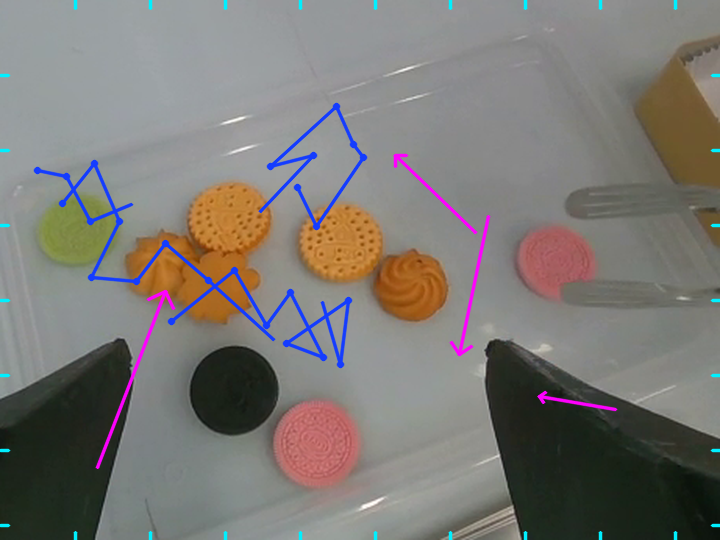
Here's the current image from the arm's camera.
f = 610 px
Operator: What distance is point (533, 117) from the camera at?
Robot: 41.1 cm.
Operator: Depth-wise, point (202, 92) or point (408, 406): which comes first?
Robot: Point (408, 406).
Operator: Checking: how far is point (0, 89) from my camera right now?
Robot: 38.5 cm.
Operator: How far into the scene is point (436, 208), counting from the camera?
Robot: 37.9 cm.
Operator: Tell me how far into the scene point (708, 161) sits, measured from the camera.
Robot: 37.0 cm.
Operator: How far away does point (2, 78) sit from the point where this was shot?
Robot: 38.9 cm.
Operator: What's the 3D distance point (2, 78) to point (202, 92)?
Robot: 13.4 cm.
